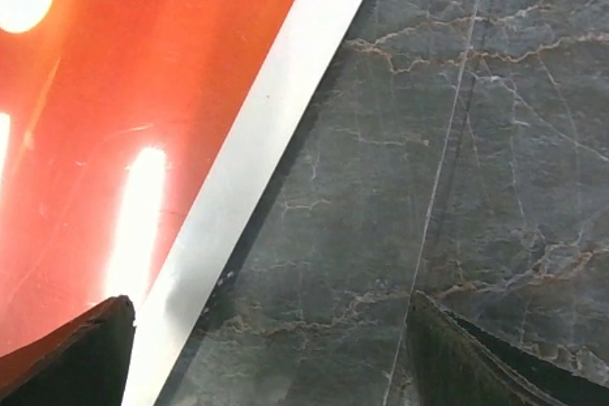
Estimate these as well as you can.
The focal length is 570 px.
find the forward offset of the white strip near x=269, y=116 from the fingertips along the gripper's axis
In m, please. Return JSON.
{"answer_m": 0.042}
